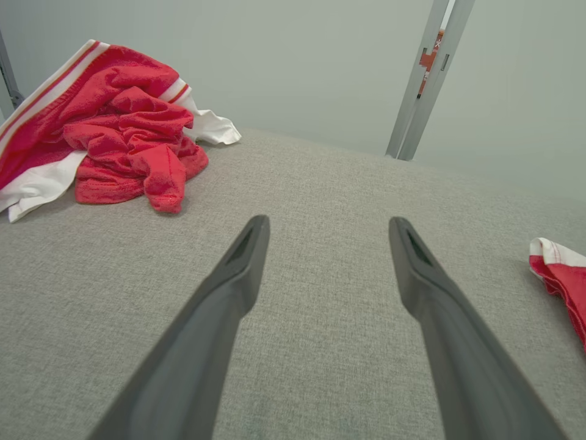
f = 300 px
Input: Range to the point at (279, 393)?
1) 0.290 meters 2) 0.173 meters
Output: 2
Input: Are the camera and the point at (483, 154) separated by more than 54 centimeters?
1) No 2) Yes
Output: 2
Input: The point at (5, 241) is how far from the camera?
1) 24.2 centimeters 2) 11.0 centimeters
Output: 1
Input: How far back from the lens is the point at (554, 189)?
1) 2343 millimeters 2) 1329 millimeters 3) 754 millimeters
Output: 3
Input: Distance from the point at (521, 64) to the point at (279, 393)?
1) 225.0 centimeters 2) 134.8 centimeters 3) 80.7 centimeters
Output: 3
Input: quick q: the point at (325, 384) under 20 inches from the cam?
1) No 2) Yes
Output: 2
